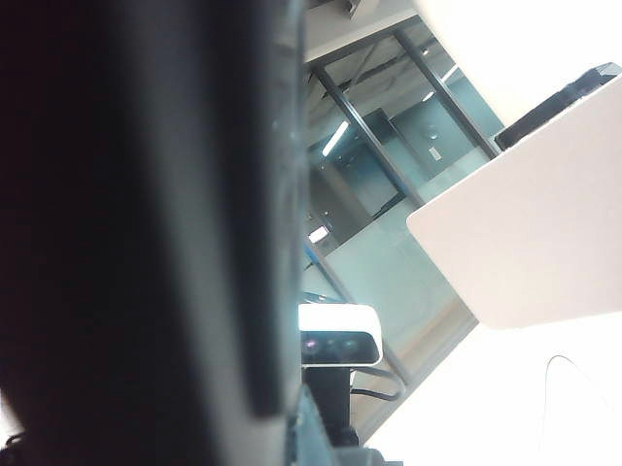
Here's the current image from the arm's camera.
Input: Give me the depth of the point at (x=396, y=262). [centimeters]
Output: 327.4
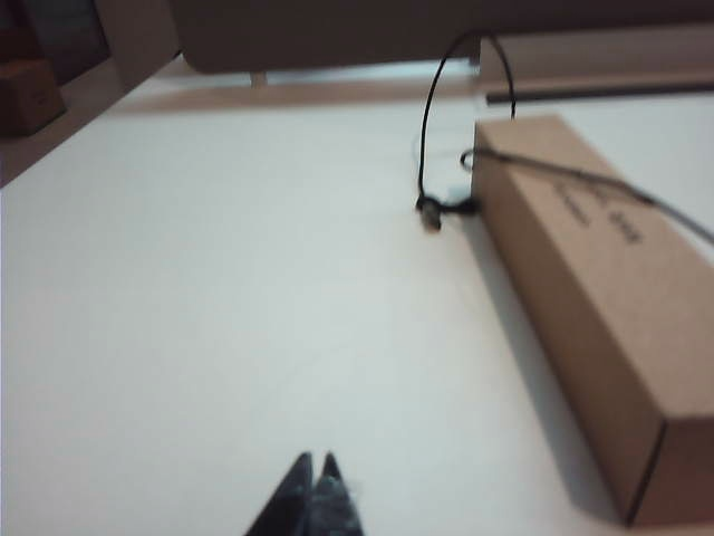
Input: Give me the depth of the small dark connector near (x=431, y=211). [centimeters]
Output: 41.4
